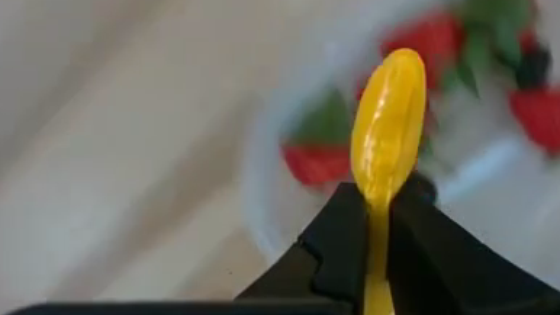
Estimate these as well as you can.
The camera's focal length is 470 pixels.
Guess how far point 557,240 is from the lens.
about 292 mm
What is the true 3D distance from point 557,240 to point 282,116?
about 212 mm
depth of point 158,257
about 260 mm
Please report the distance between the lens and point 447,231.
about 78 mm
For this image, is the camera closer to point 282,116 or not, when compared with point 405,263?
no
